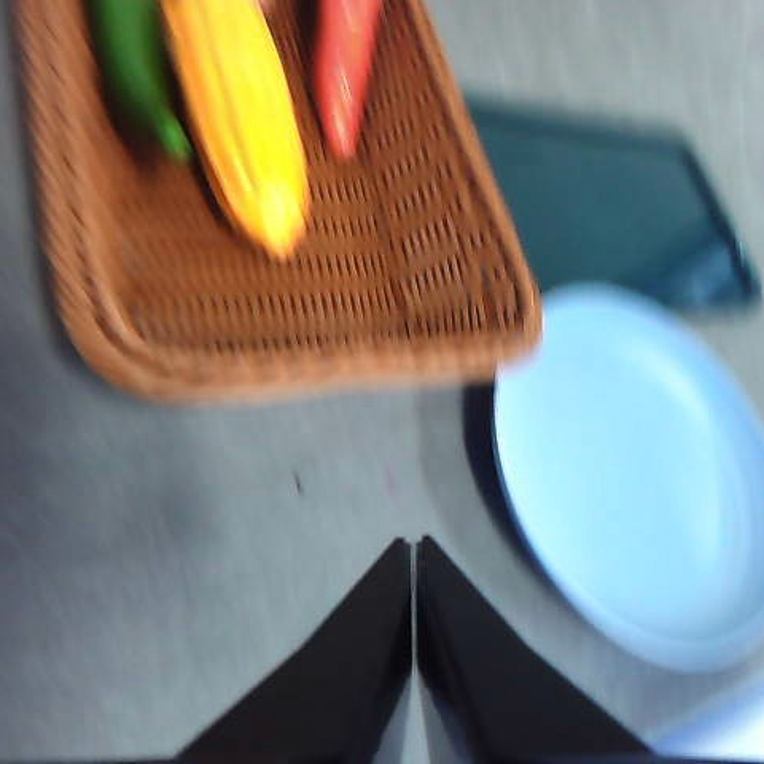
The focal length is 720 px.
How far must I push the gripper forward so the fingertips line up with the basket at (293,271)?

228 mm

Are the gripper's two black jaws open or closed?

Closed or nearly closed

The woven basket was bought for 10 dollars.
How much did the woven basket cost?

The woven basket cost 10 dollars.

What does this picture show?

A gripper is above a grey surface with a brown woven basket holding green, yellow and red vegetable-like items, next to a pale blue plate and a dark flat rectangular object.

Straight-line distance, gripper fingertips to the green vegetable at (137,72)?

274 mm

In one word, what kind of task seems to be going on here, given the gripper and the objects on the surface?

Sorting

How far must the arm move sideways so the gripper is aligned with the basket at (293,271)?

left: 57 mm

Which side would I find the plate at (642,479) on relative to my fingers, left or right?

right

